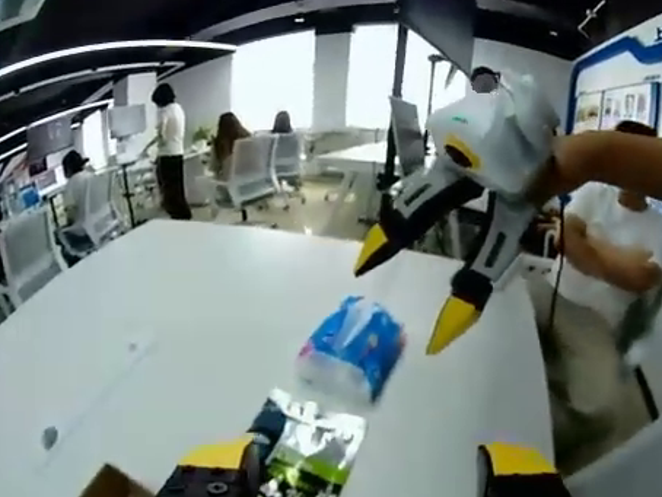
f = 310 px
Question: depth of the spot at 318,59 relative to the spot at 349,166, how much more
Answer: 183.3 cm

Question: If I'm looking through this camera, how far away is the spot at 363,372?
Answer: 32.0 cm

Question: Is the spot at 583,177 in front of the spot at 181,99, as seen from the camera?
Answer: yes

